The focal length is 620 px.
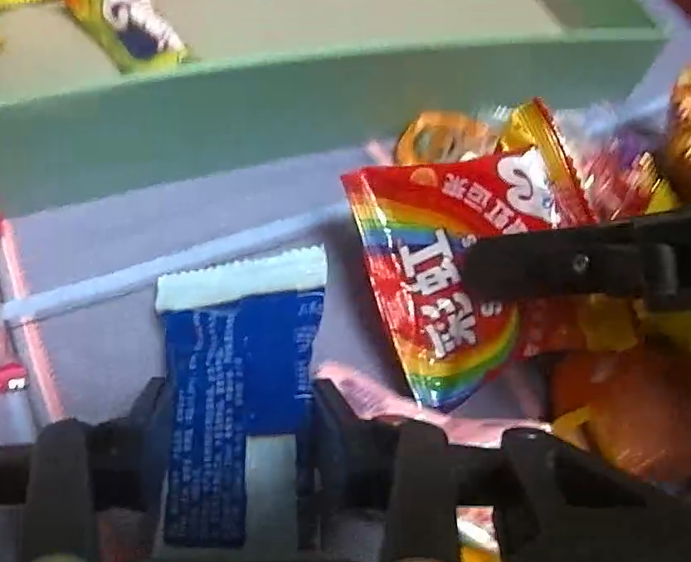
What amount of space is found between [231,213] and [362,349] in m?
0.068

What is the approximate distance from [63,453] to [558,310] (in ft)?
0.515

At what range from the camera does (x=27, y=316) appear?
180mm

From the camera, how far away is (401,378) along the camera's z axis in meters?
0.208

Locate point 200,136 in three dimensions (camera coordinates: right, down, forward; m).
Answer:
(-0.049, -0.049, 0.203)

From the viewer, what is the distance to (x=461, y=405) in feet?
0.688

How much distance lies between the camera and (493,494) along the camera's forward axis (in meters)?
0.097

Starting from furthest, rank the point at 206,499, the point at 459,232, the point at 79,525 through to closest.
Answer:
the point at 459,232, the point at 206,499, the point at 79,525

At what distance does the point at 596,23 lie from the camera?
1.090 ft

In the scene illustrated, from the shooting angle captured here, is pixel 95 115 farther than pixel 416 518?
Yes

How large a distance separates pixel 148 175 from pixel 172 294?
7.1 cm

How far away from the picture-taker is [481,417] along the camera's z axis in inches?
8.23

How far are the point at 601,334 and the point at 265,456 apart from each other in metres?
0.119

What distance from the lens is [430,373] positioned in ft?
0.607

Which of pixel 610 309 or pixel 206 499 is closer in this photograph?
pixel 206 499

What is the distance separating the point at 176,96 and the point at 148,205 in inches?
1.88

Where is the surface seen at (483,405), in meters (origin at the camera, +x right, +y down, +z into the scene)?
(0.049, 0.044, 0.212)

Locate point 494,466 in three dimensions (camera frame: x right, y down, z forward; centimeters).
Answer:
(2.6, 3.1, 9.8)

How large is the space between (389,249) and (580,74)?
0.171 m

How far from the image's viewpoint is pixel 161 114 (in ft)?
0.602

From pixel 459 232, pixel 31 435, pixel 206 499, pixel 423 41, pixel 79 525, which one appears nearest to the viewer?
pixel 79 525

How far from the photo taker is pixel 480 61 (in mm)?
236

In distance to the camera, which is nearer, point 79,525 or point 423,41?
point 79,525
